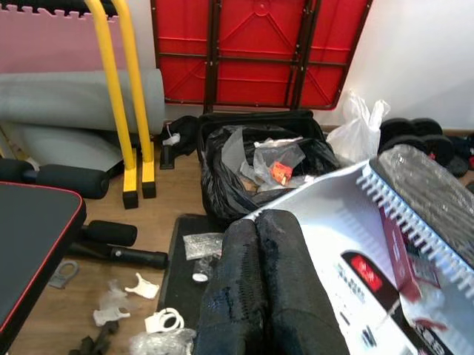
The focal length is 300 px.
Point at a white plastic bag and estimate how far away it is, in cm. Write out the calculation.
Position in the image: (354, 140)
Edges: (348, 159), (365, 102)
Span in pixels = √((365 − 348)² + (159 − 102)²) = 59 px
Physical span ≈ 27.0 cm
Distance from the camera = focal length × physical span / span in pixels = 300 × 27.0 / 59 = 137.3 cm
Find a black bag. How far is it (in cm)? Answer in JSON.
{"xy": [227, 201], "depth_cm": 87.9}
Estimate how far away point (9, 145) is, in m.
1.000
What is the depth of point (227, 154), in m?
0.989
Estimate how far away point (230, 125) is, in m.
1.101
